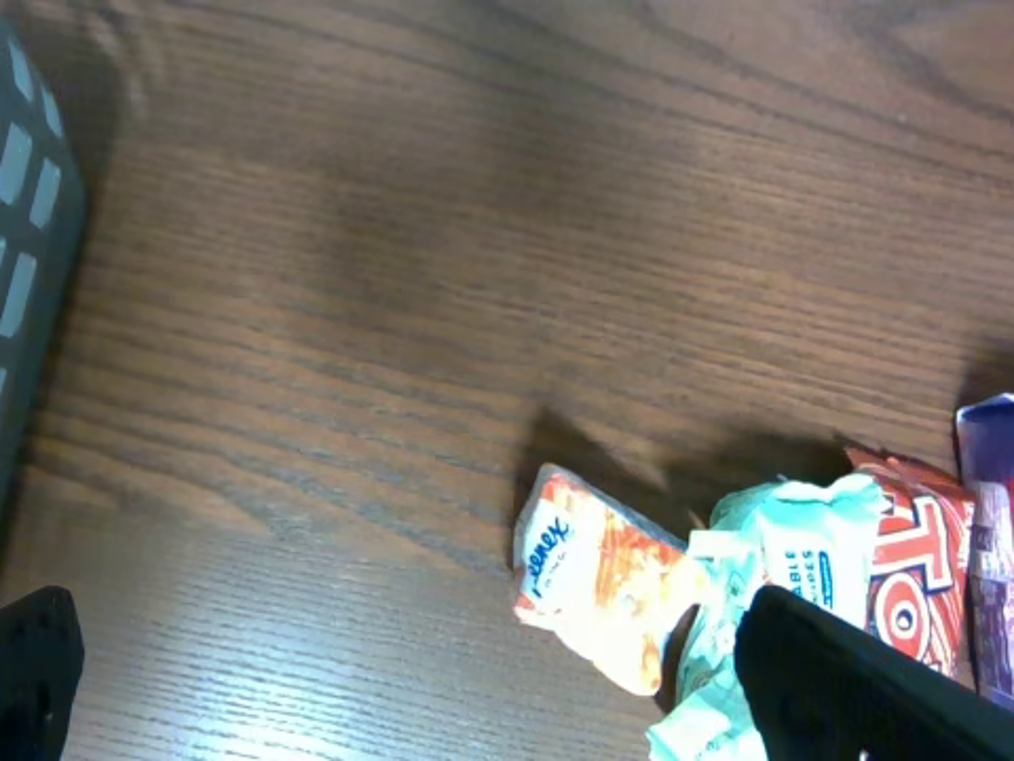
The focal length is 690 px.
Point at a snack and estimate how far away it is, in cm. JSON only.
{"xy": [609, 580], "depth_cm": 21.5}
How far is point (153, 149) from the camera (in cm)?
27.0
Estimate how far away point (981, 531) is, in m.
0.251
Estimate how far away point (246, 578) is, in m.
0.254
